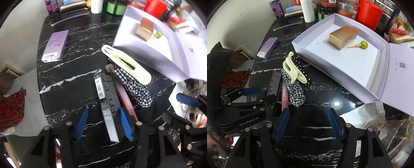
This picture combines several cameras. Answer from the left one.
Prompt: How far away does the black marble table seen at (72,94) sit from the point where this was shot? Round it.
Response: 14 centimeters.

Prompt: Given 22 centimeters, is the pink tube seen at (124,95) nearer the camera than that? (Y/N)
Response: Y.

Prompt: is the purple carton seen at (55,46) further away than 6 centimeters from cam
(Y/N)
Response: Y.

